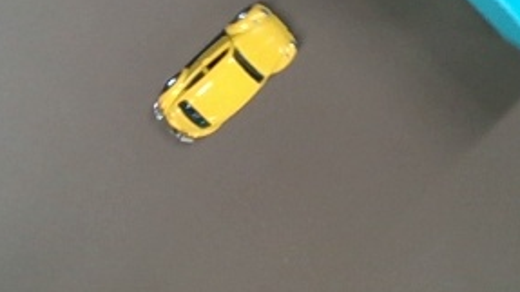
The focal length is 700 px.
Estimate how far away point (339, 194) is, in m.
0.54
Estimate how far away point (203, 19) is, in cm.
49.2
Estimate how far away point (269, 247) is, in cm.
54.4
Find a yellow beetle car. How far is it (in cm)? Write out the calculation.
Position in the image: (254, 48)
Opposite edges: (170, 130), (281, 21)
Size in the image = √((281 − 170)² + (130 − 21)²) = 156 px
Real size ≈ 10.8 cm
Depth = focal length × real size ÷ size in the image = 700 × 10.8 ÷ 156 = 48.5 cm
